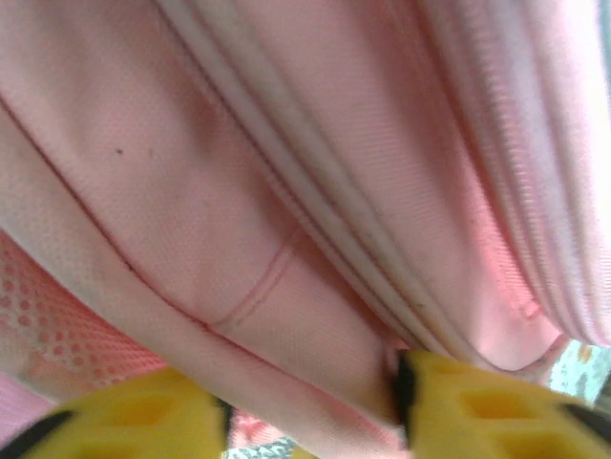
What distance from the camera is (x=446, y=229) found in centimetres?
8.4

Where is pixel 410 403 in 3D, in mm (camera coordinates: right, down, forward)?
(19, 32, 68)

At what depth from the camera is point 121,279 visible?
68 millimetres

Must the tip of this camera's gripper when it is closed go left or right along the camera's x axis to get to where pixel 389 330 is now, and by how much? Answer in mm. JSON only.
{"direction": "right", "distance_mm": 18}

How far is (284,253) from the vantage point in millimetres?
76

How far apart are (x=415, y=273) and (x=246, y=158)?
0.142 ft

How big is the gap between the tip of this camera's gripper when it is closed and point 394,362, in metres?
0.020

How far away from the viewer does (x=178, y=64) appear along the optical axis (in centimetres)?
6.5

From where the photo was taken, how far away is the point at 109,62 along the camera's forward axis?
6.2 cm

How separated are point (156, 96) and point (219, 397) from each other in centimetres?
5.4

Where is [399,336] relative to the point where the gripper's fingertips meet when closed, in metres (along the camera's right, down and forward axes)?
(0.021, -0.007, 0.001)

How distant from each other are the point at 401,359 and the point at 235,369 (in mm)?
36

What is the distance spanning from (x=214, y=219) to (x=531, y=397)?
0.066 metres

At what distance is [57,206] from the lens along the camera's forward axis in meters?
0.063

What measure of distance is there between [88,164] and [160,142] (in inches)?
0.50

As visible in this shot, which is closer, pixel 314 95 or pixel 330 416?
pixel 314 95

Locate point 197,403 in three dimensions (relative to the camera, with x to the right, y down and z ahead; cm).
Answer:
(-1.9, 2.9, 6.3)

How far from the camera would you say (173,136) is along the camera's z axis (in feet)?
0.218

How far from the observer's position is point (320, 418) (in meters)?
0.083

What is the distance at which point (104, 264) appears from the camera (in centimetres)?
6.6

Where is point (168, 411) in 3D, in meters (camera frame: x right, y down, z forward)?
(-0.024, 0.031, 0.062)

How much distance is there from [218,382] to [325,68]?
0.198ft
